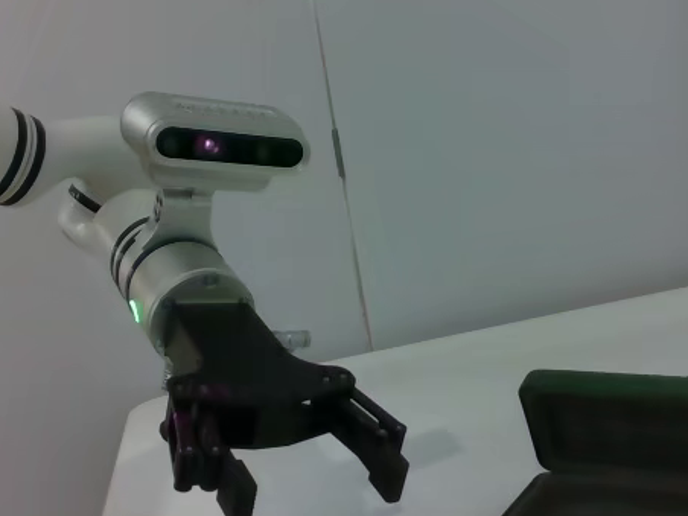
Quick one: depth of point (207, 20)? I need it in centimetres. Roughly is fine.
Around 76 centimetres.
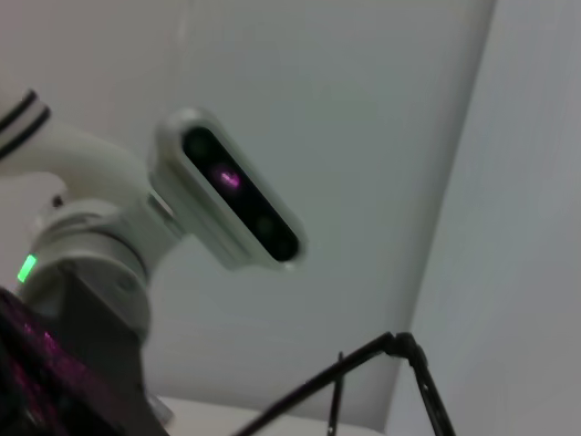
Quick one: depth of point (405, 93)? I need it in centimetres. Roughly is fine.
Around 81 centimetres.
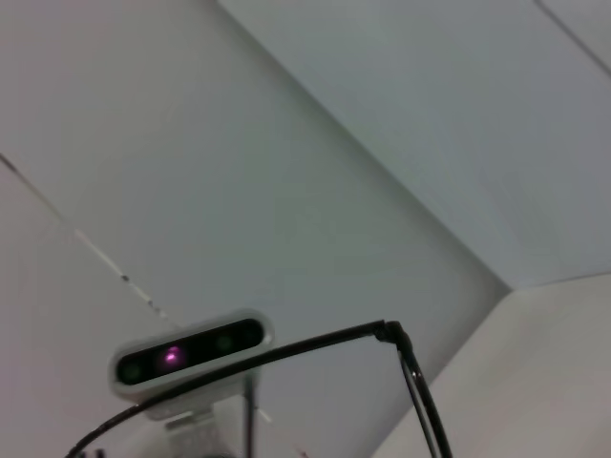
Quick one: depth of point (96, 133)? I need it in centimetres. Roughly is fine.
Around 64 centimetres.
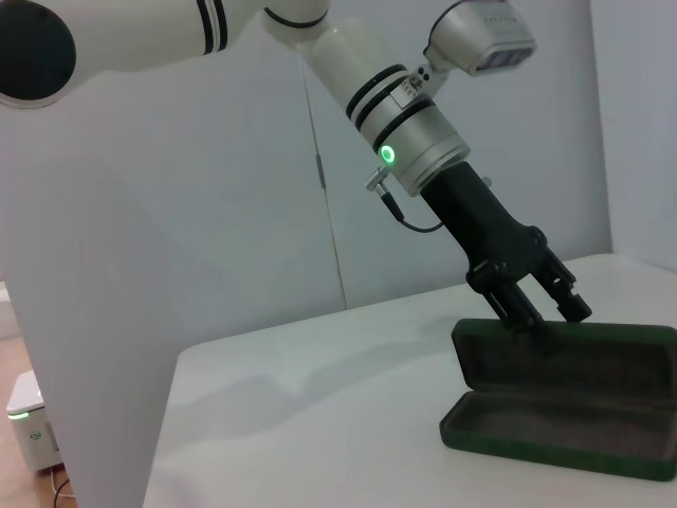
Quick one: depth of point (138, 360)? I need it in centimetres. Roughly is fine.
Around 80 centimetres.
